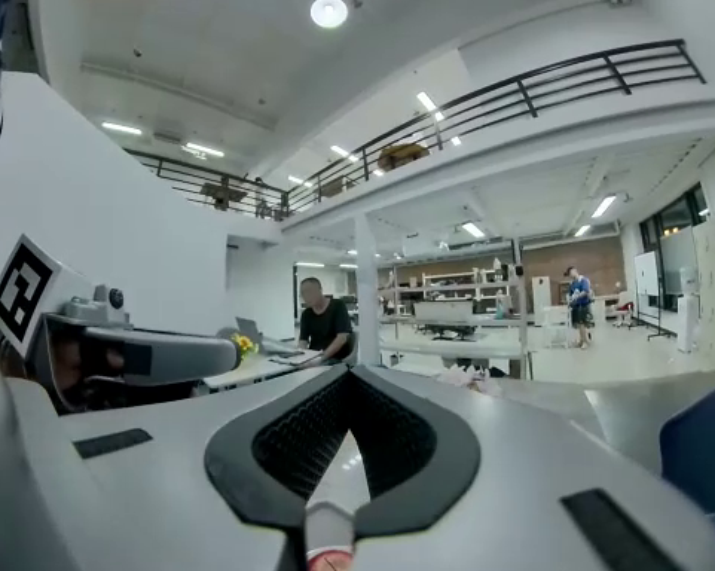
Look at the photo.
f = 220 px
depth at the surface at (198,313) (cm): 247
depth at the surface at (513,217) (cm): 397
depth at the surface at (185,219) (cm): 230
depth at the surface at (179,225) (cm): 224
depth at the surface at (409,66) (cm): 276
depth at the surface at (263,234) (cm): 469
